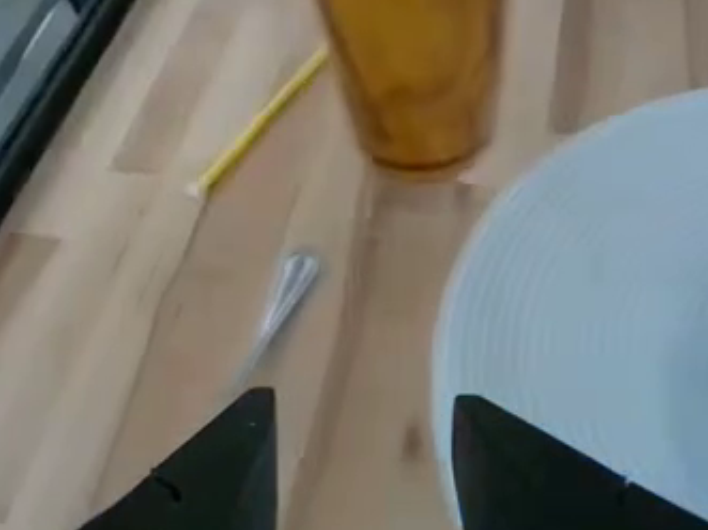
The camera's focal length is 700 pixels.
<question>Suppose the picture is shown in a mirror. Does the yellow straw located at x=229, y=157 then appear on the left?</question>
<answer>No.</answer>
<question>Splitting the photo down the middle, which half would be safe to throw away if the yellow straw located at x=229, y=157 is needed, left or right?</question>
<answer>Right.</answer>
